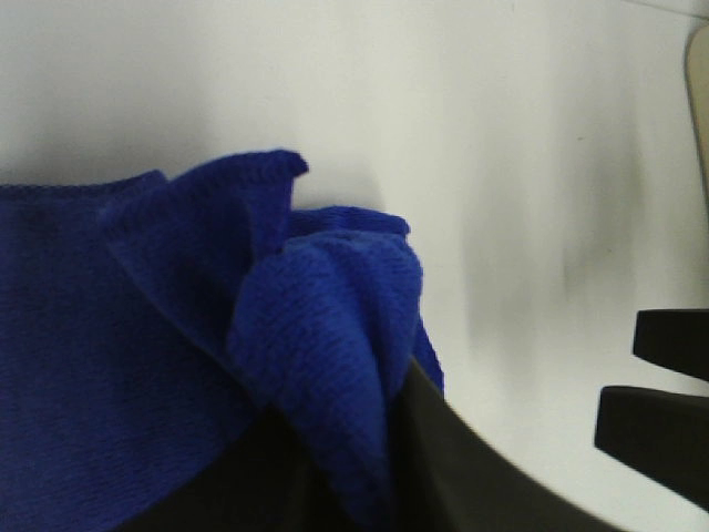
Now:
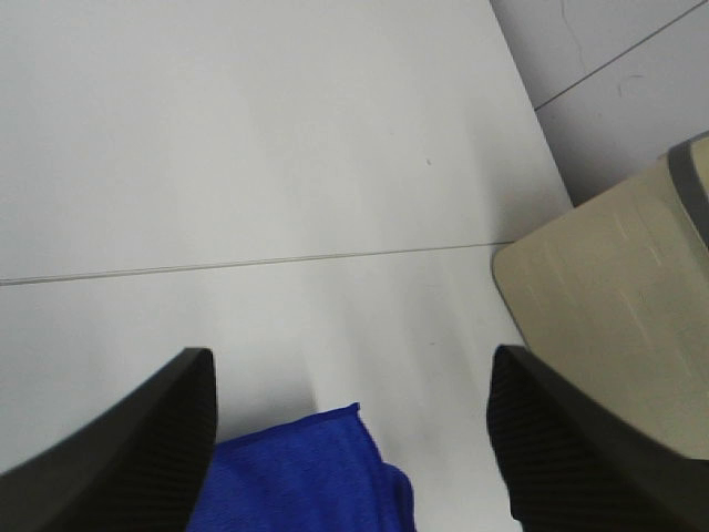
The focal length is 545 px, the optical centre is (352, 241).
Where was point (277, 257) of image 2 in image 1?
out of view
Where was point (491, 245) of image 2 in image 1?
[691, 17]
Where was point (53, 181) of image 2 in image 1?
out of view
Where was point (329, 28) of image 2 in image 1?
out of view
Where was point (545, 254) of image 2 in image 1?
out of view
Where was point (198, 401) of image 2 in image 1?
on the gripper
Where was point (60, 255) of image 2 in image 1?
out of view
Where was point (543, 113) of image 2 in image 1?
out of view
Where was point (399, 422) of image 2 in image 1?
[514, 237]
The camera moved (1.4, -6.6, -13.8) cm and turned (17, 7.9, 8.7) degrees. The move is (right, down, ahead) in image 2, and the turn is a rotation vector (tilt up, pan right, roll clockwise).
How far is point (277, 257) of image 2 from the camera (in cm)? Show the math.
Same point in image 1: out of view, so can't triangulate
Estimated depth ≈ 40.6 cm
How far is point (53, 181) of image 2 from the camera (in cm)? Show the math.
Same point in image 1: out of view, so can't triangulate
Estimated depth ≈ 32.8 cm
